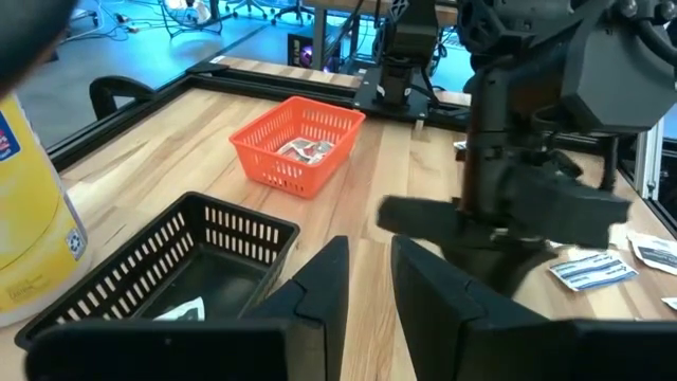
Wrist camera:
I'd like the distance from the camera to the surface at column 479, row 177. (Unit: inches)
Looks like 8.4 in.

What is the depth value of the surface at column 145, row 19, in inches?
Roughly 143.0 in from the viewpoint.

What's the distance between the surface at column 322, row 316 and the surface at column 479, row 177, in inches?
About 7.2 in, straight-line.

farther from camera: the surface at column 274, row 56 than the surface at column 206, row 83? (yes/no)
yes

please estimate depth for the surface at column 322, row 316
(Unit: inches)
It's about 2.3 in away.

